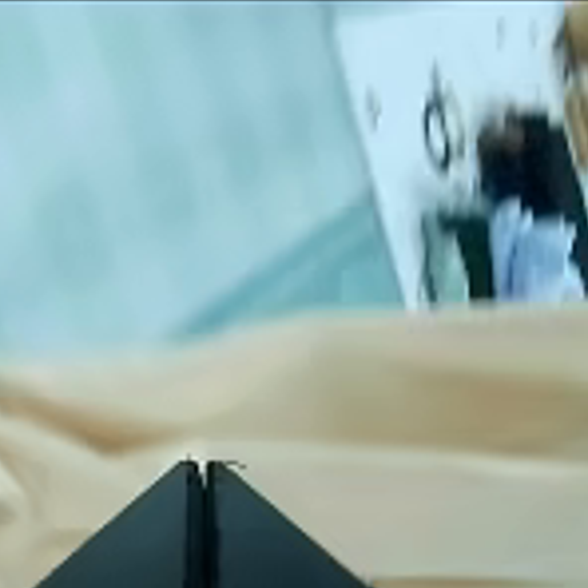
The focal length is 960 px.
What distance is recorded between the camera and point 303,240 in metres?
0.59

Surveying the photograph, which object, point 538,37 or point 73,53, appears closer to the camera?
point 73,53

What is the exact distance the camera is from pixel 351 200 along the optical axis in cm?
65.4

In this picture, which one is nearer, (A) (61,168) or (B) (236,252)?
(A) (61,168)

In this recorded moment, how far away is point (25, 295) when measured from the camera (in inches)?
14.70

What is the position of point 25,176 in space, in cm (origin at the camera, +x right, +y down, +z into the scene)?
(-10.8, -4.7, 38.0)

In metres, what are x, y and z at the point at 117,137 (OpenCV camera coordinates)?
(-0.080, -0.072, 0.434)

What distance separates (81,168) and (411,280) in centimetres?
36.7

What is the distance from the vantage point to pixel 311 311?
1.904 feet

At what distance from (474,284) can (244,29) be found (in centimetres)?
34.9

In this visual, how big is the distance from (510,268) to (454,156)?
0.373 ft

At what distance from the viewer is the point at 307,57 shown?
24.32 inches

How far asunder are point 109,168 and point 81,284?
0.189ft

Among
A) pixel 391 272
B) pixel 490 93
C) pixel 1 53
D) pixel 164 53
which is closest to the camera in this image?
pixel 1 53

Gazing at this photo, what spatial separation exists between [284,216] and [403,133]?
220 mm

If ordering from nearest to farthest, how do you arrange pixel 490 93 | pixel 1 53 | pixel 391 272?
pixel 1 53
pixel 391 272
pixel 490 93

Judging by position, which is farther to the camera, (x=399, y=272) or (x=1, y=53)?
(x=399, y=272)

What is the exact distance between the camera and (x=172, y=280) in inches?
18.18

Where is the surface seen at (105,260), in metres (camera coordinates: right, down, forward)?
(-0.083, -0.015, 0.418)

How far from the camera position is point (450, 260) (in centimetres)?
79.5

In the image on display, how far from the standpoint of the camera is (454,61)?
0.89 m

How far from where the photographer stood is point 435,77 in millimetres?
834

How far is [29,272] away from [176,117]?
0.14m
